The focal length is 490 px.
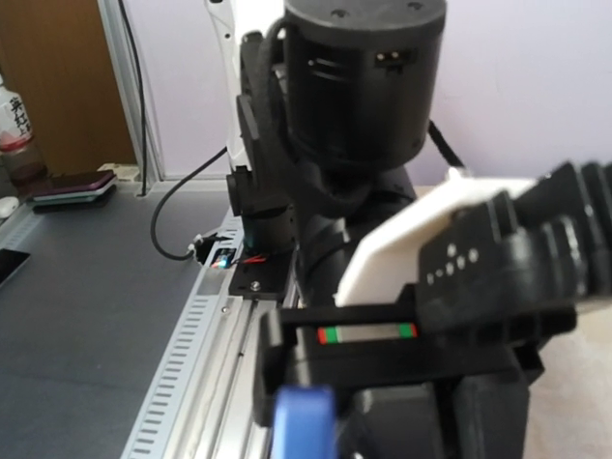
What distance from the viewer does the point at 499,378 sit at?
135mm

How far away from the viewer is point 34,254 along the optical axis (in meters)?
0.697

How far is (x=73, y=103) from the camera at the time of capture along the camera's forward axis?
4.745ft

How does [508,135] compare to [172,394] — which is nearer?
[172,394]

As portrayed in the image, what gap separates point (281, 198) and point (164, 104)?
34.6cm

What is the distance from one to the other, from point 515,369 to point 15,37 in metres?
1.651

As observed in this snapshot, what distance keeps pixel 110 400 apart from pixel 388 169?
1.355 feet

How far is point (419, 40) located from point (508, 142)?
687 millimetres

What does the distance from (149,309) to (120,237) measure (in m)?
0.187

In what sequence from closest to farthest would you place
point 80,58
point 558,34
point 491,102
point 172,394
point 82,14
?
point 172,394 < point 558,34 < point 491,102 < point 82,14 < point 80,58

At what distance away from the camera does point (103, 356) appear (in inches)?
20.36

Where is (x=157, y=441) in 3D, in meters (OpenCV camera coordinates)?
(-0.137, 0.195, 0.423)

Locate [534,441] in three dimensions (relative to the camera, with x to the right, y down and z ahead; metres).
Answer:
(0.200, 0.185, 0.390)

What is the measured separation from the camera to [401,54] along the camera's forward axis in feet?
0.485

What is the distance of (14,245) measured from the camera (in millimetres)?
722

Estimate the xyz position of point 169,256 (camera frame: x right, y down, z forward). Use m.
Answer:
(-0.180, 0.036, 0.637)

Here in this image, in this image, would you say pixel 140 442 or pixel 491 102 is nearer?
pixel 140 442

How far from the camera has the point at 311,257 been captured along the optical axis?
18.8 cm

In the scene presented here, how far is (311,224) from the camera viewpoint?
0.198 m

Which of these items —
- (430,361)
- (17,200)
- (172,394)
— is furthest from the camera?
(17,200)

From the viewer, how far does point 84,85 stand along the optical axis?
1.406m

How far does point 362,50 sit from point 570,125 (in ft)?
2.356
